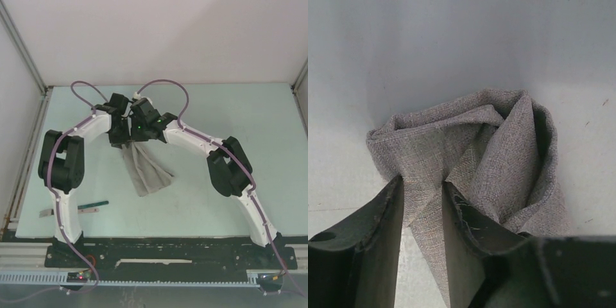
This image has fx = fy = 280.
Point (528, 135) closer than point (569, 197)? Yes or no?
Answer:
Yes
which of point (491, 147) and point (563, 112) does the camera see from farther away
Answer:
Point (563, 112)
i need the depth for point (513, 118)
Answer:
0.13 m
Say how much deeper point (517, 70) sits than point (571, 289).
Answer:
0.12 m
